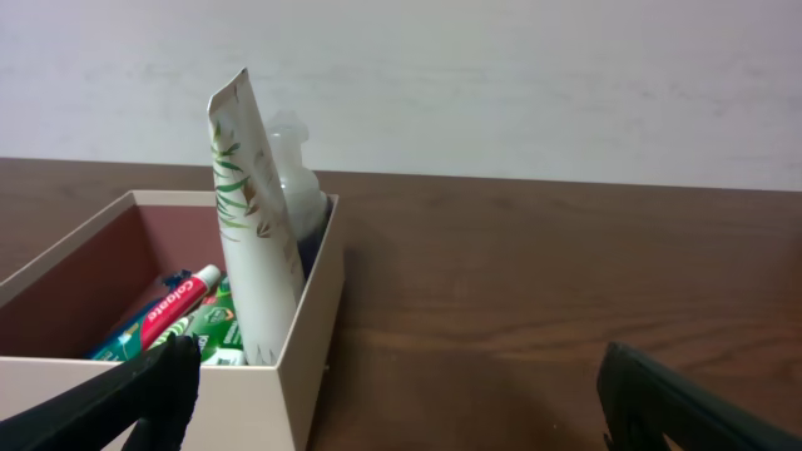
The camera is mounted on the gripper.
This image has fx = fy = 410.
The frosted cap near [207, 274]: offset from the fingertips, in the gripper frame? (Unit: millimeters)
176 mm to the left / 127 mm down / 247 mm forward.

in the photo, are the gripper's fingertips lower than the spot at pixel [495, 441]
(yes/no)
No.

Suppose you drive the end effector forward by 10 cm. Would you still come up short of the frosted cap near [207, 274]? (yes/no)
Yes.

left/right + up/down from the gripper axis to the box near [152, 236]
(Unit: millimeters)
233 mm to the left / 98 mm down.

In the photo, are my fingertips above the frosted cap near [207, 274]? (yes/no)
No.

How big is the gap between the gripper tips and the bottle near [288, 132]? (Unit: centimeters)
21.6 cm.

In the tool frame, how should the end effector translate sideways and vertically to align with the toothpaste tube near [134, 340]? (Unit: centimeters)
20.2 cm to the left / 13.8 cm down.

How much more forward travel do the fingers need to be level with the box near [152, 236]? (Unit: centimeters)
26.8 cm.

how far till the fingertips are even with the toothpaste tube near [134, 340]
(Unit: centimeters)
17.0 cm.

